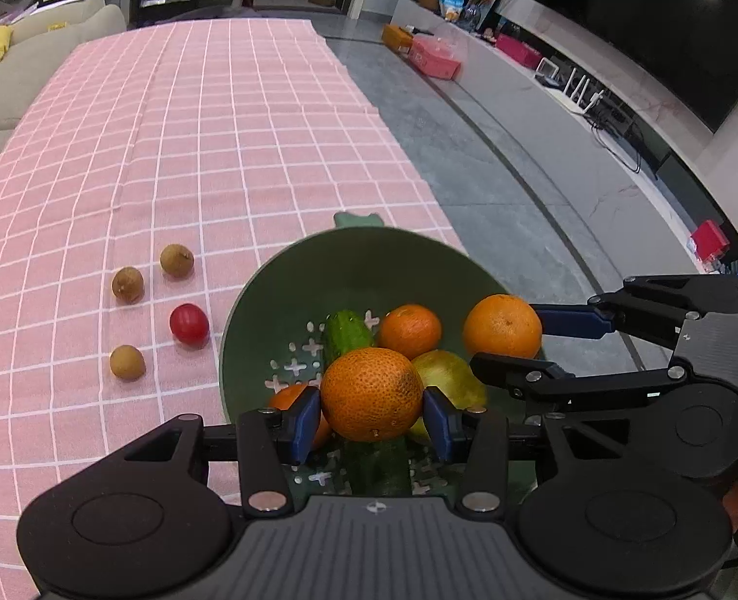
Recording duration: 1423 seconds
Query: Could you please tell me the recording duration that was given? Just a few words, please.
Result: 1423 seconds
Query: Roughly how far is the spot at pixel (610, 418) from the green colander bowl at (354, 261) in the actual scene?
Result: 179 mm
Query: Check whether the distance from the camera to the pink checked cloth at (179, 130) is below 200 mm. True or false?
Result: false
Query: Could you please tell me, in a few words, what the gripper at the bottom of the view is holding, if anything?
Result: An orange citrus fruit
Query: the depth at the red cherry tomato at (190, 325)?
Result: 223 mm
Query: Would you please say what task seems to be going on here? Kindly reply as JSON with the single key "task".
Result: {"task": "moving fruit into or out of a green bowl with grippers"}
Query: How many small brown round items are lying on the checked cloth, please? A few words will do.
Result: Three
